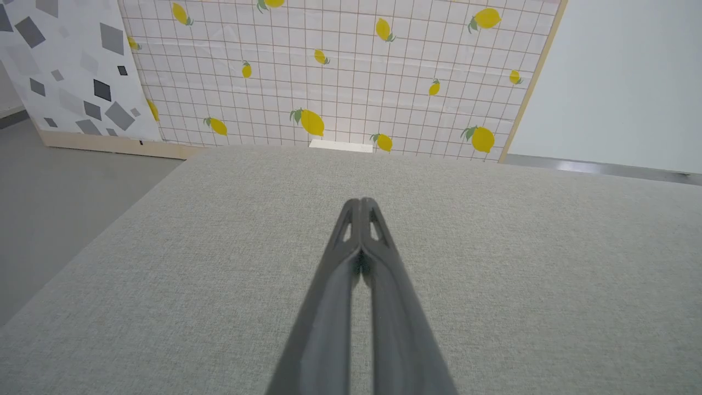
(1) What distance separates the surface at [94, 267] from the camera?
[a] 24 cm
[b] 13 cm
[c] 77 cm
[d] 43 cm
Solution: a
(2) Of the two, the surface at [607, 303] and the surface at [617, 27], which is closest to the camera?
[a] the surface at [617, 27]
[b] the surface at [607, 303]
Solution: b
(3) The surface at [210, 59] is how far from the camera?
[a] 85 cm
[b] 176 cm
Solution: a
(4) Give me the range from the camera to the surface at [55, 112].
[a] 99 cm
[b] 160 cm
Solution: a
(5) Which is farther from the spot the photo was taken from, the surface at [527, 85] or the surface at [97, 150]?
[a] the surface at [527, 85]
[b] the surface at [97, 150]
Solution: b
